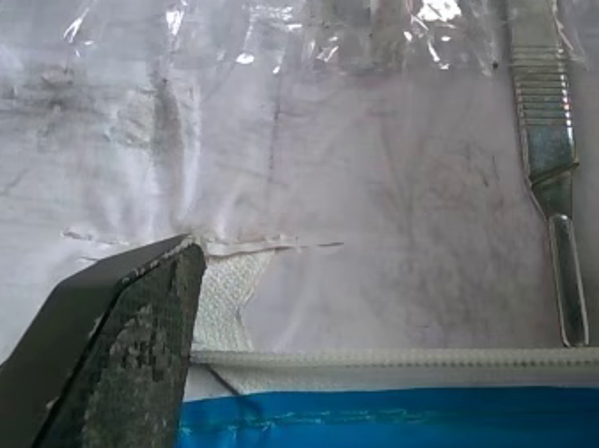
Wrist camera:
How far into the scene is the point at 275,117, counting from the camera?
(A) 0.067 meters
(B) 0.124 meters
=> B
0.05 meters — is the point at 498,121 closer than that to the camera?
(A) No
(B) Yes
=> A
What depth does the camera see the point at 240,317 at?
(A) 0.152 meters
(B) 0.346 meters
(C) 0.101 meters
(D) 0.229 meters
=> C
